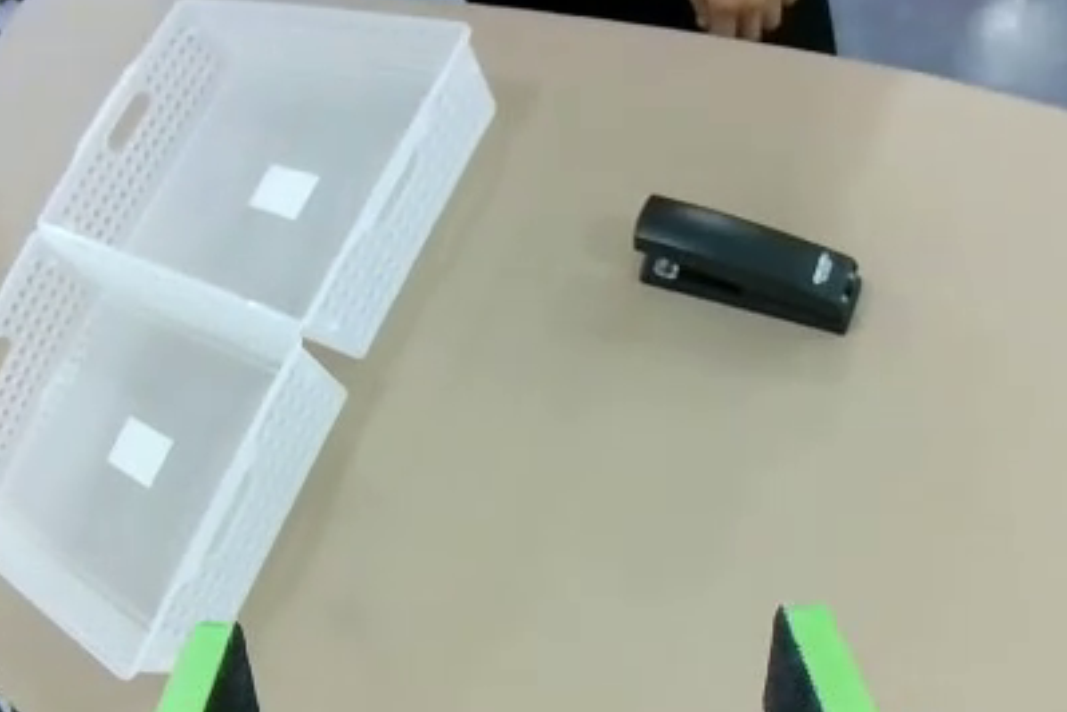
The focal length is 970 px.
the black stapler actual length = 118mm
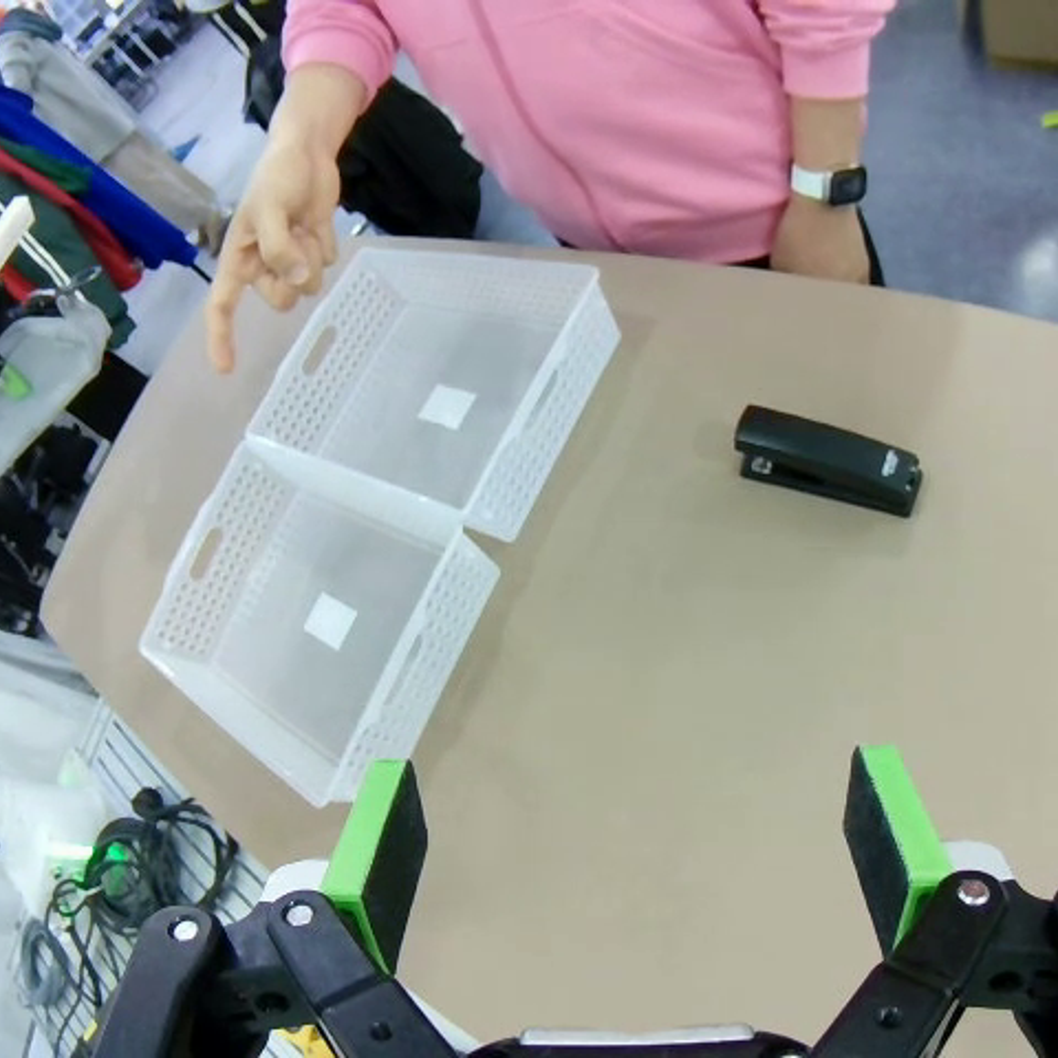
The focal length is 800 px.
the small black stapler actual length = 118mm
